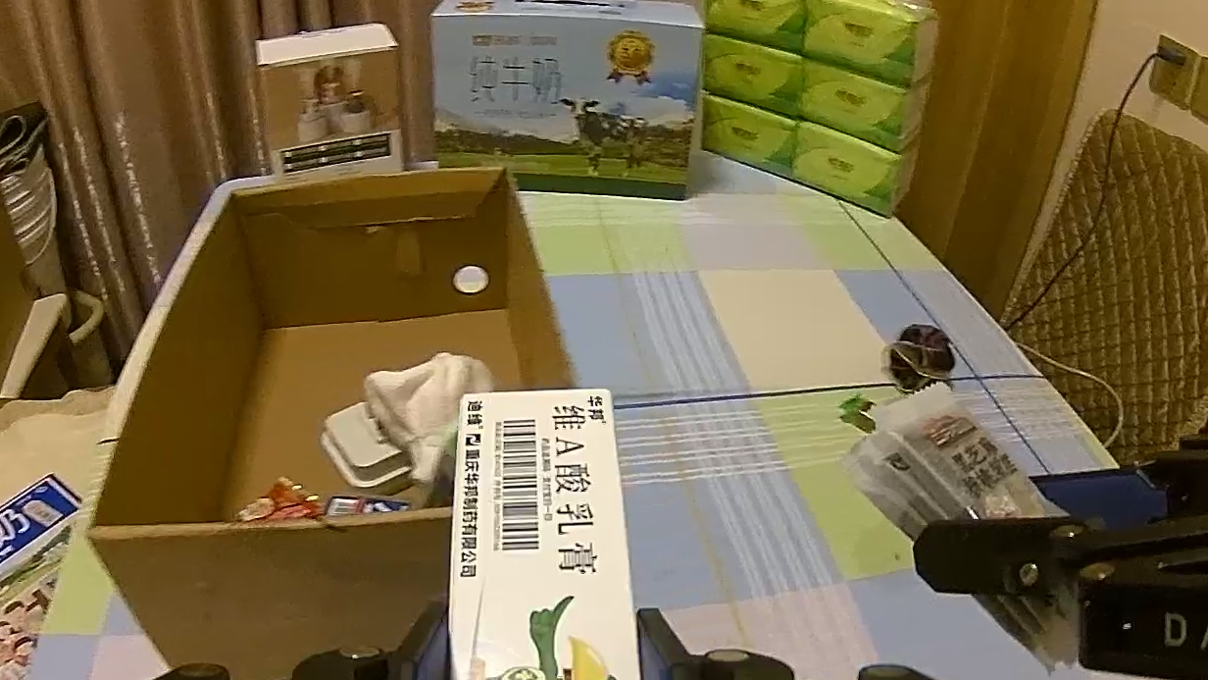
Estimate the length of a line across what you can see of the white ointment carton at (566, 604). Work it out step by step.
Real size: about 3.7 cm
Edge pixels: (448, 606), (633, 604)
Size in the image = sqrt((633 - 448)^2 + (606 - 604)^2) = 185 px
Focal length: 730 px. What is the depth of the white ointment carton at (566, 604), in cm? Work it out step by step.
Depth = focal length * real size / size in the image = 730 * 3.7 / 185 = 14.6 cm
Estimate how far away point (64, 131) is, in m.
1.283
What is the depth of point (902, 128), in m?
0.689
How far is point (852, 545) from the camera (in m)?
0.431
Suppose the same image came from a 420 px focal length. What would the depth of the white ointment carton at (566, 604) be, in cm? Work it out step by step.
Depth = focal length * real size / size in the image = 420 * 3.7 / 185 = 8.4 cm
